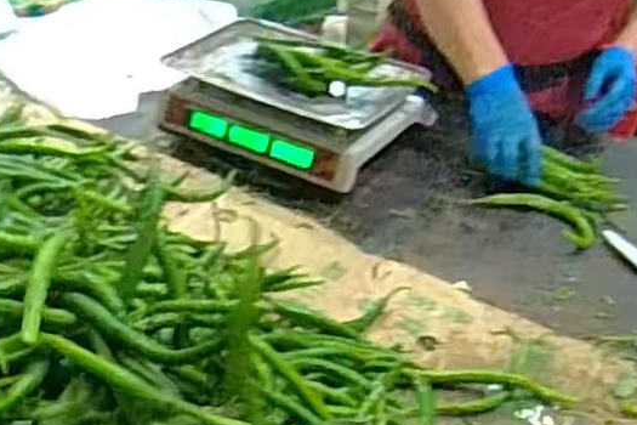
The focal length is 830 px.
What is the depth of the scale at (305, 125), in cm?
122.6
